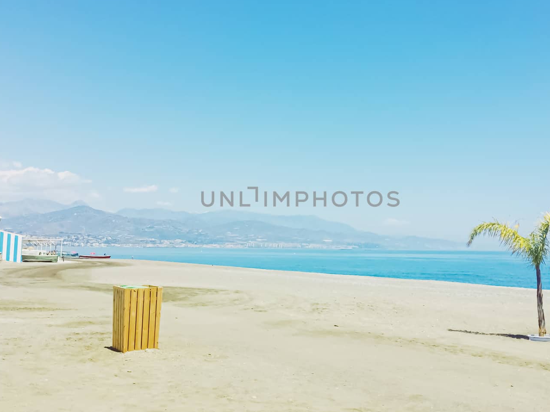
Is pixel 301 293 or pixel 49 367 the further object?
pixel 301 293

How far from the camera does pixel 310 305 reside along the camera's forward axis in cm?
1947

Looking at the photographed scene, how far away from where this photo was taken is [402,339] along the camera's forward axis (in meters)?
12.7

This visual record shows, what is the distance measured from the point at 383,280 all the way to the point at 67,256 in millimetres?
46525

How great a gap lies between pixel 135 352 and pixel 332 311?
9945 mm

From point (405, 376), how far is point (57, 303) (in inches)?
533

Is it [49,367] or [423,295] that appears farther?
[423,295]

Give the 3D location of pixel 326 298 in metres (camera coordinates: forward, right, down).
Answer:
(21.87, 2.21, 4.02)

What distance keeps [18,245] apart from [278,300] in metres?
36.7

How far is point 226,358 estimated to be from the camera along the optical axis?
9.87 m

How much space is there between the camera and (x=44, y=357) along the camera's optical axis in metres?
9.08

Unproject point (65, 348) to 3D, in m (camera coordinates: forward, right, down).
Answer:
(9.90, -3.97, 2.71)

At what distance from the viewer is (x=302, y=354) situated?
10753 millimetres

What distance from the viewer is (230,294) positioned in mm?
22344

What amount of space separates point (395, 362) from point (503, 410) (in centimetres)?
316

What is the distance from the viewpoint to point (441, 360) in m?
10.3

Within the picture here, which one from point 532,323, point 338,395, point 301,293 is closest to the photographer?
point 338,395

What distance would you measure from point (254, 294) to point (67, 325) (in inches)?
416

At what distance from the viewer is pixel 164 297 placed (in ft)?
68.1

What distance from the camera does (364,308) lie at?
19.1 metres

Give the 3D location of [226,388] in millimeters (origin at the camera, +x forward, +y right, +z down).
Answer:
(7615, -712, 2713)

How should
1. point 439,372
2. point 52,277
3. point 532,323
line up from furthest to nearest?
point 52,277 → point 532,323 → point 439,372

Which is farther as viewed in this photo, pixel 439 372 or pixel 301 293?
pixel 301 293
